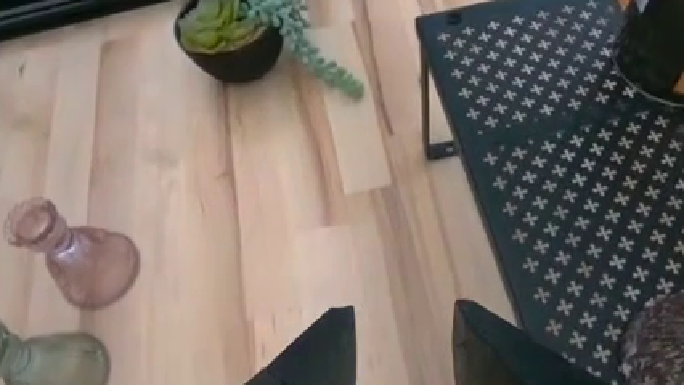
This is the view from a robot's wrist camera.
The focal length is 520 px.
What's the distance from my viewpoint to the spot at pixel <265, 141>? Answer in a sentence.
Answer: The distance from the camera to the spot at pixel <265, 141> is 49.0 cm.
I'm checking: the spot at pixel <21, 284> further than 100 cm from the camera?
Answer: Nope
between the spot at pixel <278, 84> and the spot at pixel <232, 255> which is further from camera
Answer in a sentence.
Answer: Looking at the spot at pixel <278, 84> and the spot at pixel <232, 255>, the one further back is the spot at pixel <278, 84>.
